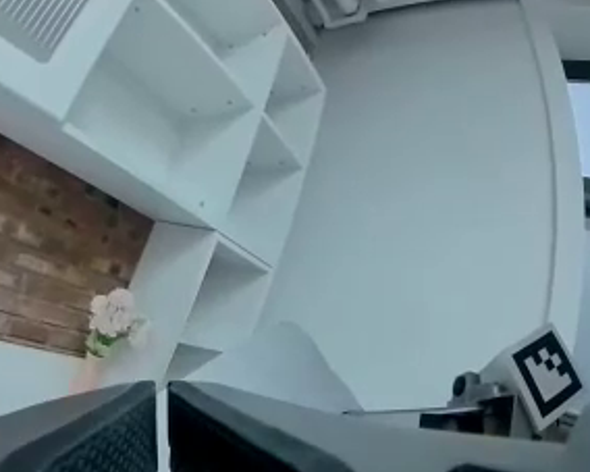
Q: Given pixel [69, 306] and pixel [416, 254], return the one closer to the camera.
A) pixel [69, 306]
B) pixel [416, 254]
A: A
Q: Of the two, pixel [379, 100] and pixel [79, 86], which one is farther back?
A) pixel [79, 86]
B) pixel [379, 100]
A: B
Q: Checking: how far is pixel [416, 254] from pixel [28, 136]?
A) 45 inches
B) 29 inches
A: A
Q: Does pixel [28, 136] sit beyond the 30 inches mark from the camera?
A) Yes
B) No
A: B
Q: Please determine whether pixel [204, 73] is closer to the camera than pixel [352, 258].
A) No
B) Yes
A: B
